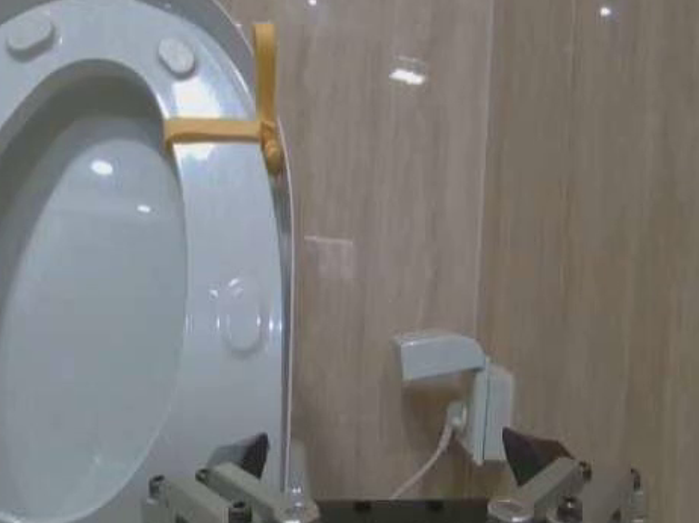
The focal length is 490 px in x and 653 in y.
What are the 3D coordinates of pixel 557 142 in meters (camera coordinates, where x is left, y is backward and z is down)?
(-0.284, -0.668, -0.121)

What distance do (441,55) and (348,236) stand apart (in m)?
0.271

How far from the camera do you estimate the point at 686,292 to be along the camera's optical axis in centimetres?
41.7

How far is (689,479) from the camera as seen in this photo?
1.306ft

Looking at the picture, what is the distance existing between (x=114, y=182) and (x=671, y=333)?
0.528 m

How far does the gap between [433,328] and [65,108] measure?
0.513 m

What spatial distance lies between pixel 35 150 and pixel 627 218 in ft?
1.896

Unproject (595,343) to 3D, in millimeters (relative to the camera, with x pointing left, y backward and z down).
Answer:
(-281, -548, 71)

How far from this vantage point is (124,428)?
17.04 inches

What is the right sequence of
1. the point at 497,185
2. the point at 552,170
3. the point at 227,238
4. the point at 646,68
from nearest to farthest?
the point at 227,238, the point at 646,68, the point at 552,170, the point at 497,185

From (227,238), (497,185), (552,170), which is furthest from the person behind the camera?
(497,185)

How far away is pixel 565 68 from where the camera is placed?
2.172 feet

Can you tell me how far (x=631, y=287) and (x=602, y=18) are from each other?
25.0cm

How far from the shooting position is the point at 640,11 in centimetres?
50.6

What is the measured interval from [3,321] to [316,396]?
409mm

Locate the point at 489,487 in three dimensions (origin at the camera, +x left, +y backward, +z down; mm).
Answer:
(-210, -715, 254)

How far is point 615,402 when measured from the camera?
50.5 cm

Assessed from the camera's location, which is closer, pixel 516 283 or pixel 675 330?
pixel 675 330

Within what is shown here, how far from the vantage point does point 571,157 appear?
0.629 metres

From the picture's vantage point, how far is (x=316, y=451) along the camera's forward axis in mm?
730

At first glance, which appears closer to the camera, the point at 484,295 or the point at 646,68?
the point at 646,68

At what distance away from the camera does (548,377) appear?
62.1cm

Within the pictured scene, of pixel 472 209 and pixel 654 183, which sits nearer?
pixel 654 183
